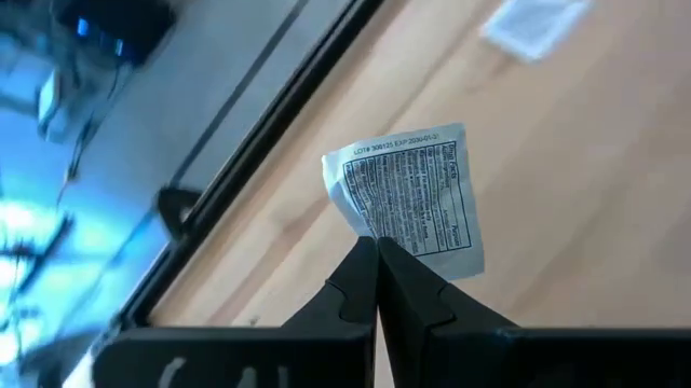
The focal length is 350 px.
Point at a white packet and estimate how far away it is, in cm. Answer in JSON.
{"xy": [396, 176], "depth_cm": 11.2}
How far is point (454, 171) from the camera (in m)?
0.11
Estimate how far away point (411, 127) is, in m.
0.28
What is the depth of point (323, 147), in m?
0.32
